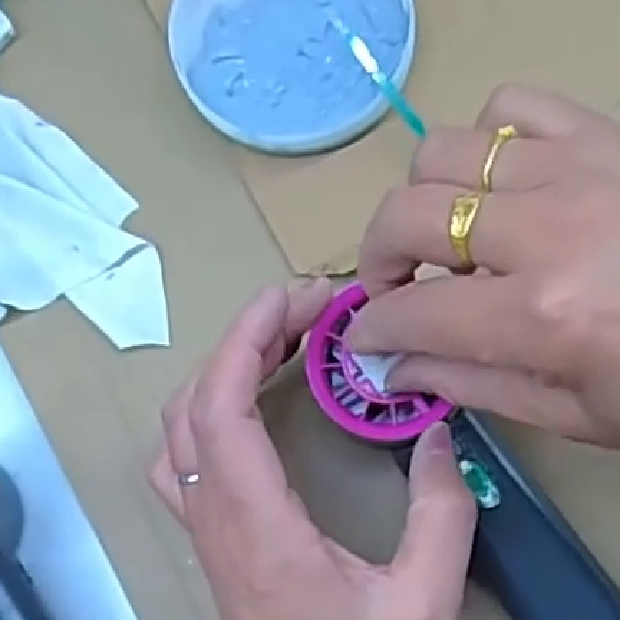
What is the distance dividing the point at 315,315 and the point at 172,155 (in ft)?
0.403

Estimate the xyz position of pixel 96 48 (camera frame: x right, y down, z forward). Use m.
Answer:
(-0.093, -0.114, 0.445)

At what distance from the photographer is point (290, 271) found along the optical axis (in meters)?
0.402

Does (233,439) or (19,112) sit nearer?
(233,439)

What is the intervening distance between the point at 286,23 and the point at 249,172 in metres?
0.068

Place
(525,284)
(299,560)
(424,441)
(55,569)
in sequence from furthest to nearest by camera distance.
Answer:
1. (55,569)
2. (424,441)
3. (299,560)
4. (525,284)

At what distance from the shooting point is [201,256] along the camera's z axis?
411 millimetres

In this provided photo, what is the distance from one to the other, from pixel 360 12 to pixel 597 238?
216mm

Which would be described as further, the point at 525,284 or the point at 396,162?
the point at 396,162

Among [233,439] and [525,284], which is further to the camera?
[233,439]

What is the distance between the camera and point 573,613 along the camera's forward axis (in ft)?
1.076

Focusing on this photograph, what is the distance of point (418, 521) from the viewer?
301mm

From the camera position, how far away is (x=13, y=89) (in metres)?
0.442

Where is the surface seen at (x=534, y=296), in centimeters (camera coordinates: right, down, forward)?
(5.7, -0.3, 24.0)

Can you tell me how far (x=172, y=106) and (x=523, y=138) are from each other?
0.664 ft

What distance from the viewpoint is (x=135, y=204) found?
0.422 m

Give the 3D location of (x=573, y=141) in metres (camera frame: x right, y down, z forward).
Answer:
(0.074, -0.047, 0.270)

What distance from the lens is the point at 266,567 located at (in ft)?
0.941

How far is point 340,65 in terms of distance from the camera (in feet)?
1.379

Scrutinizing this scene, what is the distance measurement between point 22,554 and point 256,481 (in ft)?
0.479

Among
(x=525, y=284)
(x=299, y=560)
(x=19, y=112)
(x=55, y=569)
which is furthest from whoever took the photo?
(x=19, y=112)

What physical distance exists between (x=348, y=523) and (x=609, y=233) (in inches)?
7.32

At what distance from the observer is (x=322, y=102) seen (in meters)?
0.413
